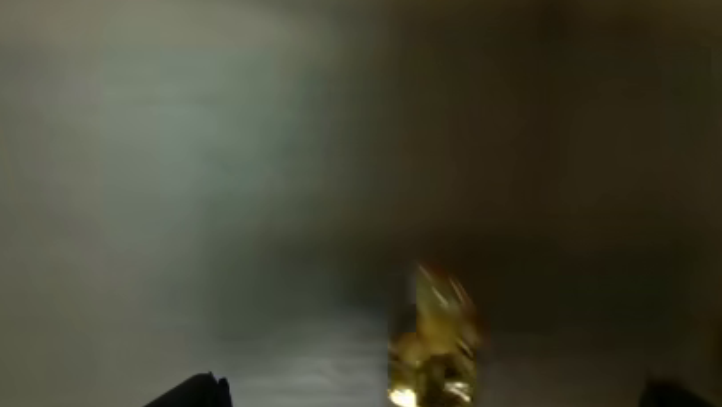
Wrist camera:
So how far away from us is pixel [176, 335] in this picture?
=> 5.4 in
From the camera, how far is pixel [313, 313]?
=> 5.2 in
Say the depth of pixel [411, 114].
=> 4.8 in
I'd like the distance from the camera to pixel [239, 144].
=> 5.0 in
